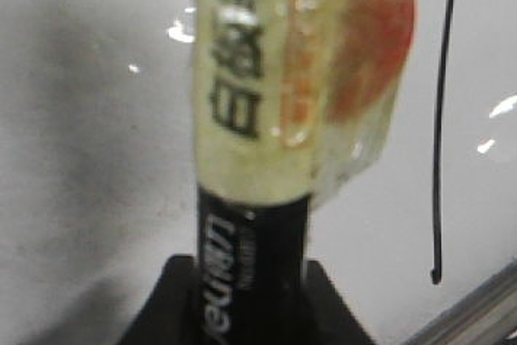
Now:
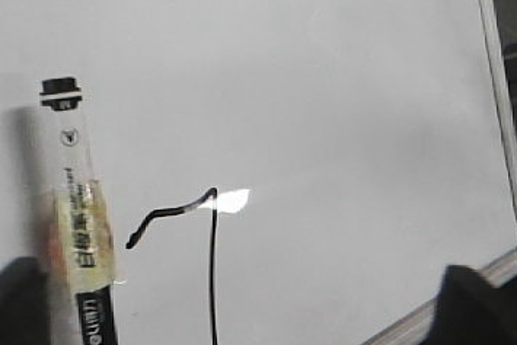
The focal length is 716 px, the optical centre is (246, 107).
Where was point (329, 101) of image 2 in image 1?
out of view
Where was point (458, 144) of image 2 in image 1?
out of view
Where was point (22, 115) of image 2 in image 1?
out of view
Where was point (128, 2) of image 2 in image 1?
out of view
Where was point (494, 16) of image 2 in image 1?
out of view
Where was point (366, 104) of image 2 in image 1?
out of view
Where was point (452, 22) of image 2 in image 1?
out of view
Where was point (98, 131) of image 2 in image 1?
out of view
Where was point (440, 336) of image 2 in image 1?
on the gripper
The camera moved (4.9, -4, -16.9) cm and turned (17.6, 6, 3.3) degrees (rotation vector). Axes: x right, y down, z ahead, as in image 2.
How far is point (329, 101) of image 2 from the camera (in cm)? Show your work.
Same point in image 1: out of view, so can't triangulate
Estimated depth ≈ 42.5 cm
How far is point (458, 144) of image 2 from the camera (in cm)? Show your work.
Same point in image 1: out of view, so can't triangulate
Estimated depth ≈ 52.6 cm
